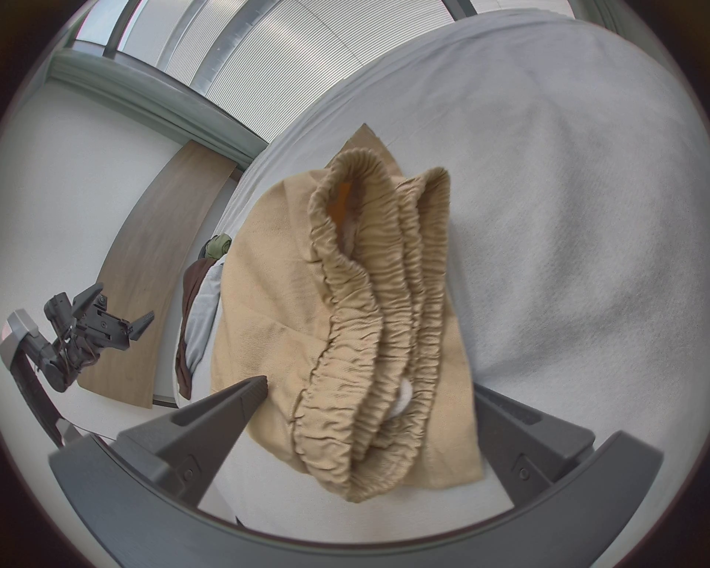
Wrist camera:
<question>Tell me whether the point at (186, 208) is closer to the camera than the point at (210, 299).</question>
<answer>no</answer>
<question>Where along the depth axis is the point at (501, 297), counting from the camera in centimeters?</question>
<answer>7.1 cm</answer>
<question>What is the distance between the camera and the point at (230, 205) in centimeters?</question>
<answer>80.4 cm</answer>
<question>The point at (479, 384): more than 3 cm from the lens or not?</question>
<answer>yes</answer>
<question>Which is nearer to us in this shot, the point at (446, 148) or the point at (344, 121)?</question>
<answer>the point at (446, 148)</answer>
<question>How far off is the point at (344, 121) from the point at (479, 384) in centimeters?</question>
<answer>39.0 cm</answer>
<question>Compute the norm of the vector from the point at (501, 297) to the point at (210, 299). I need it in centimeters.</question>
<answer>48.8 cm</answer>
